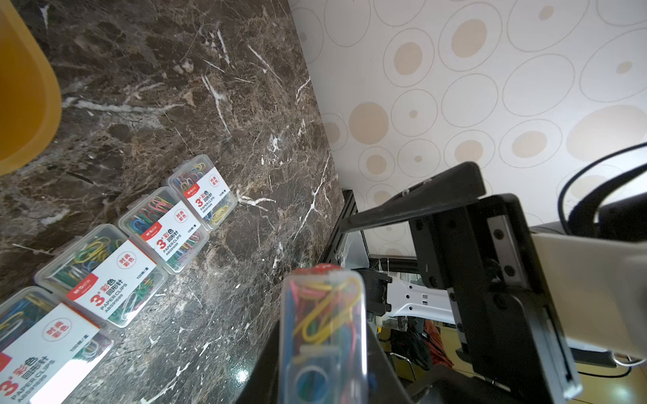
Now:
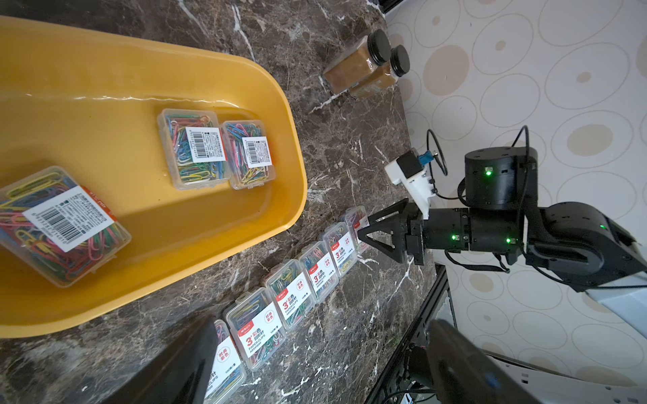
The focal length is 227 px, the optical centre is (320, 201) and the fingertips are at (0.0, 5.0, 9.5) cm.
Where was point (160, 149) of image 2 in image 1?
out of view
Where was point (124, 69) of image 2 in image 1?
out of view
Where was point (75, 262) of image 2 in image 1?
out of view
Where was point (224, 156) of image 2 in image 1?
out of view
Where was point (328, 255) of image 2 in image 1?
[181, 204]
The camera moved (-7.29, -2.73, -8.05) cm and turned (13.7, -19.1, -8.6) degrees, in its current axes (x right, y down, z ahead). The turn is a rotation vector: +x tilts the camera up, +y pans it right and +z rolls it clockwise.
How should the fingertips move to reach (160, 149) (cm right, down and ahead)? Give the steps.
Match in image 1: out of view, so can't triangulate
Estimated depth ≈ 21.9 cm
Right of the camera ≈ -15.5 cm
Down from the camera ≈ -4.8 cm
Offset = (right, down, depth) - fingertips = (-15.5, -4.8, 21.9) - (0.0, 5.0, 9.5) = (-15.5, -9.8, 12.4) cm
Would closing now pinch that exact spot? no
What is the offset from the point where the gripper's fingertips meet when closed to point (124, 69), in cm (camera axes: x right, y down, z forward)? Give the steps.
Match in image 1: out of view, so can't triangulate
Estimated depth ≈ 17.4 cm
Right of the camera ≈ -15.1 cm
Down from the camera ≈ -9.6 cm
Offset = (right, down, depth) - fingertips = (-15.1, -9.6, 17.4) - (0.0, 5.0, 9.5) = (-15.1, -14.6, 7.9) cm
Would closing now pinch that exact spot? no
